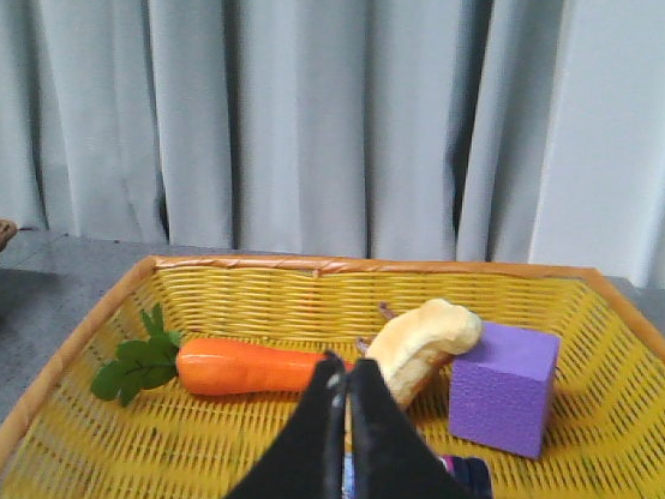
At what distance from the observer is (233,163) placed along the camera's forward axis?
0.692 metres

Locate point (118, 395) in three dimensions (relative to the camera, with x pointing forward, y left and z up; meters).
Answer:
(0.406, 0.145, -0.099)

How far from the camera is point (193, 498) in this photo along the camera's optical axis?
348mm

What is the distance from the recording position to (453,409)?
0.391 meters

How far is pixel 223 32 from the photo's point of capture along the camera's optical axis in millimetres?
629

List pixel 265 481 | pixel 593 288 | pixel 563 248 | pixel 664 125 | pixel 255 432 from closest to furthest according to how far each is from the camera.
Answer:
pixel 265 481 → pixel 255 432 → pixel 593 288 → pixel 664 125 → pixel 563 248

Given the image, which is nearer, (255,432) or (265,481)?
(265,481)

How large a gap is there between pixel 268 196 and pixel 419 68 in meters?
0.226

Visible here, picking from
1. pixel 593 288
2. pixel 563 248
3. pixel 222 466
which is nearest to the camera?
pixel 222 466

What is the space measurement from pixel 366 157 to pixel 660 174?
1.025 ft

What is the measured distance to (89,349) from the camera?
0.401 metres

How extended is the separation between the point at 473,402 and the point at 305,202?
1.152ft

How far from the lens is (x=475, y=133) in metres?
0.624

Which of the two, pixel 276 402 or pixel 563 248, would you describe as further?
pixel 563 248

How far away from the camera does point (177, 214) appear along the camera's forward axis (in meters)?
0.696

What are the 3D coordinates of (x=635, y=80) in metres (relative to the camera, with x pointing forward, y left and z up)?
(0.586, -0.305, 0.170)

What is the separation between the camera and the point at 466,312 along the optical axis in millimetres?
372

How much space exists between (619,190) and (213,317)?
1.477 ft

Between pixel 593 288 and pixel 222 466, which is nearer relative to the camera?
pixel 222 466

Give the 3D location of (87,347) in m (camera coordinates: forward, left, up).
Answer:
(0.398, 0.163, -0.065)

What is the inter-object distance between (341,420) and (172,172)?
62.0cm

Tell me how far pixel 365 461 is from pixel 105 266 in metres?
0.626

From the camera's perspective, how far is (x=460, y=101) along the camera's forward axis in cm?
61.9
